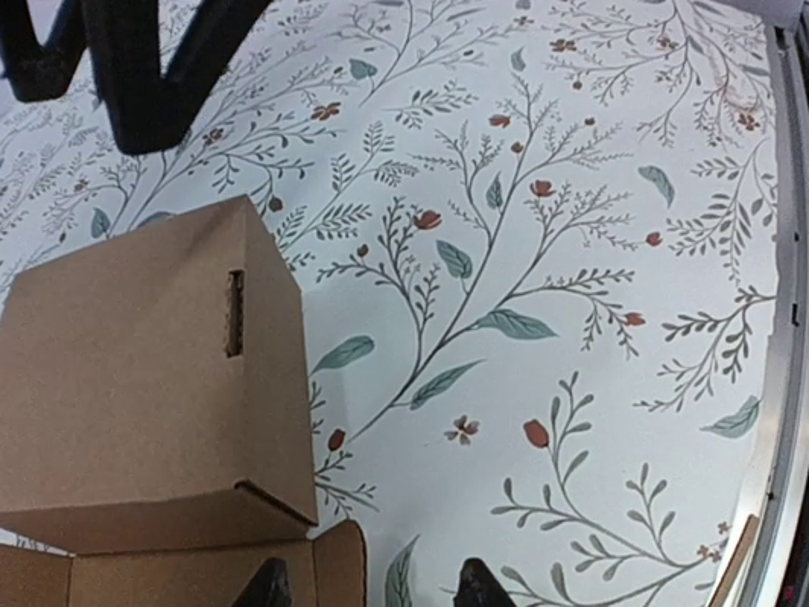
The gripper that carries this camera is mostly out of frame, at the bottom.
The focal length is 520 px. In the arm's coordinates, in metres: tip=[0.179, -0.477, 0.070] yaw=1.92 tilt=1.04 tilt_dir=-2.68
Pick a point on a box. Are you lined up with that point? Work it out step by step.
Box: pixel (142, 440)
Spot straight below the gripper: (414, 600)
Error right in the picture ≈ -0.065 m
Error up in the picture ≈ 0.035 m
Picture right, in the arm's axes = (cos(yaw), sin(yaw)) = (cos(1.92), sin(1.92)) = (-0.342, 0.940)
Picture up, in the arm's axes = (-sin(yaw), cos(yaw)) = (-0.940, -0.342)
Move = error right * picture right + error up * picture up = -0.065 * (-0.342, 0.940) + 0.035 * (-0.940, -0.342) = (-0.011, -0.073) m
New position = tip + move = (0.179, -0.477) + (-0.011, -0.073) = (0.168, -0.550) m
Distance to move = sqrt((-0.011)^2 + (-0.073)^2) = 0.074 m
Lined up (within 0.02 m)? 0.074 >= 0.02, so no
